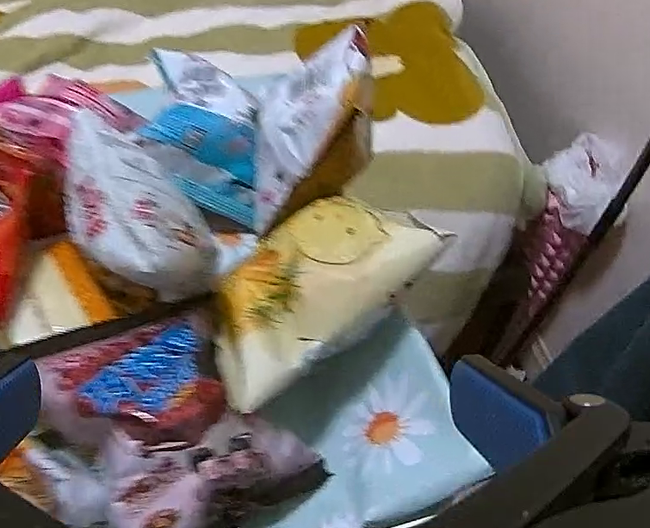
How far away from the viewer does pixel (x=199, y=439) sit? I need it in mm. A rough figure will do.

about 263 mm

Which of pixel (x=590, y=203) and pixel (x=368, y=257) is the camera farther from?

pixel (x=590, y=203)

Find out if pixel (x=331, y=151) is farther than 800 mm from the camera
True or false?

false

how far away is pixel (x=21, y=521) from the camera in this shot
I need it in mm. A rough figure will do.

about 61 mm

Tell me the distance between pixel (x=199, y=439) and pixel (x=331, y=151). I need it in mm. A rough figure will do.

about 172 mm

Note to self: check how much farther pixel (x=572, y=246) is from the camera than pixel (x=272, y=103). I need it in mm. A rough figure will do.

about 554 mm

